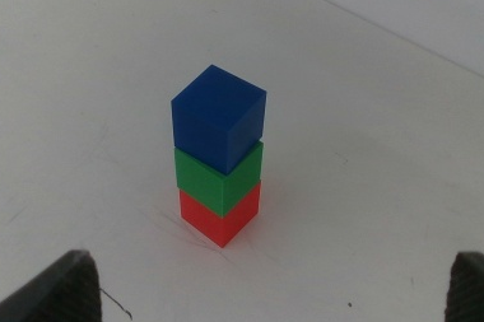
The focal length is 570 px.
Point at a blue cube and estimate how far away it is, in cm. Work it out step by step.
Location: (218, 106)
Endpoints: (178, 95), (258, 140)
Span in pixels = sqrt((258 - 178)^2 + (140 - 95)^2) = 92 px
Actual span ≈ 7.2 cm
Depth = focal length * actual span / span in pixels = 570 * 7.2 / 92 = 44.6 cm
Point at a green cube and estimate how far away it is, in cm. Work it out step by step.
Location: (218, 189)
Endpoints: (178, 184), (259, 178)
Span in pixels = sqrt((259 - 178)^2 + (184 - 178)^2) = 81 px
Actual span ≈ 6.8 cm
Depth = focal length * actual span / span in pixels = 570 * 6.8 / 81 = 47.9 cm
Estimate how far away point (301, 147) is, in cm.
58.9
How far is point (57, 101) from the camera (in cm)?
60.6
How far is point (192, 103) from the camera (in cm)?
41.0
